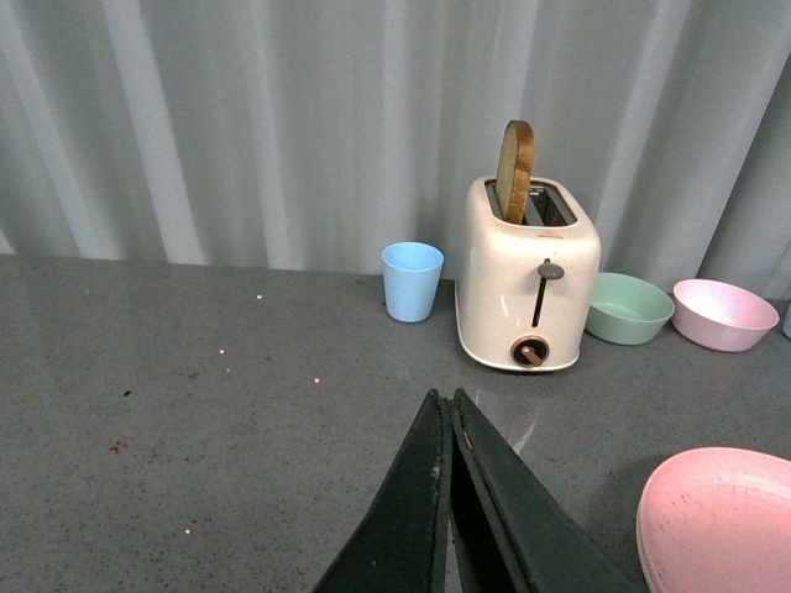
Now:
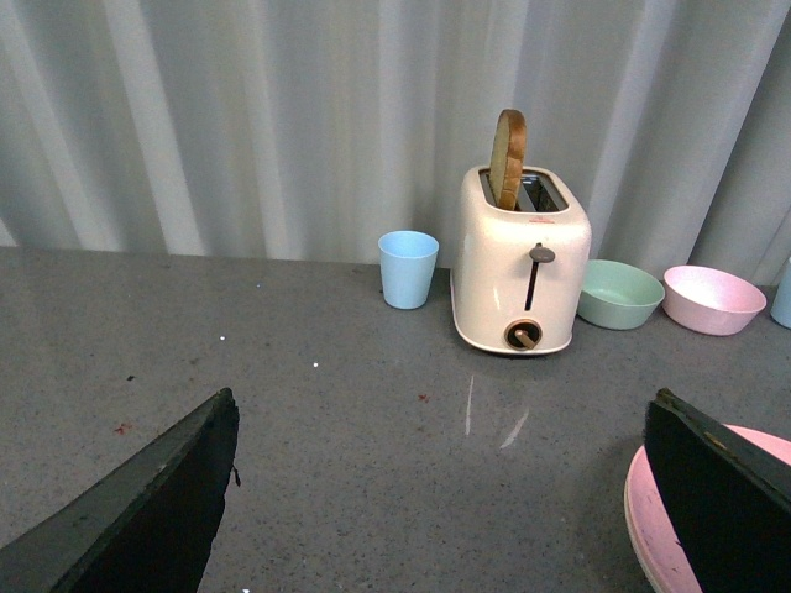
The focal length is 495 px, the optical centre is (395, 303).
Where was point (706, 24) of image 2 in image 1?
[719, 33]
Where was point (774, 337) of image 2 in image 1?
[786, 354]
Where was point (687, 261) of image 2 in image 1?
[697, 272]
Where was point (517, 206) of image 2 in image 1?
[524, 219]
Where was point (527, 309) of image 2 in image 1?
[534, 325]
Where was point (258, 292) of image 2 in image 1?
[259, 302]
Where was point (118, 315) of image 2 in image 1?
[115, 326]
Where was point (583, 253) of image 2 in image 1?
[592, 269]
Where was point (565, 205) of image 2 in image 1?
[573, 219]
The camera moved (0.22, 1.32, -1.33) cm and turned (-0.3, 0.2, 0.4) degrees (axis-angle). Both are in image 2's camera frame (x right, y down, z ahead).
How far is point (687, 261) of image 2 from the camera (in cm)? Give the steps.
In image 1: (697, 272)
Lens distortion: small
Corrected for the turn = (697, 272) rotated by (0.3, -0.2, -0.4) degrees = (695, 267)
Parallax in x = 695 − 687 = 8 px, too small to triangulate
Estimated depth ≈ 72.8 cm
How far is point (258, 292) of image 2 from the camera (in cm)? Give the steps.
In image 1: (259, 302)
Lens distortion: small
Corrected for the turn = (259, 302) rotated by (0.3, -0.2, -0.4) degrees = (257, 300)
Parallax in y = 300 − 292 = 8 px, too small to triangulate
Estimated depth ≈ 69.3 cm
